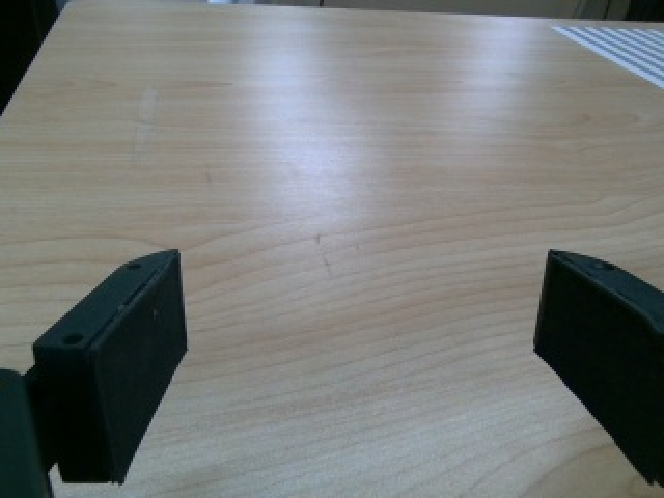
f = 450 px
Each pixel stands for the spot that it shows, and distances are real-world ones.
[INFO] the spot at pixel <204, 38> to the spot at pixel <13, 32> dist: 40 inches
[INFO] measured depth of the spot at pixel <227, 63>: 13 inches
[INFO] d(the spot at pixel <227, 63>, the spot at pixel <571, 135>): 10 inches
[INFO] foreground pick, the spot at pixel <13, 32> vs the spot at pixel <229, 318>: the spot at pixel <229, 318>
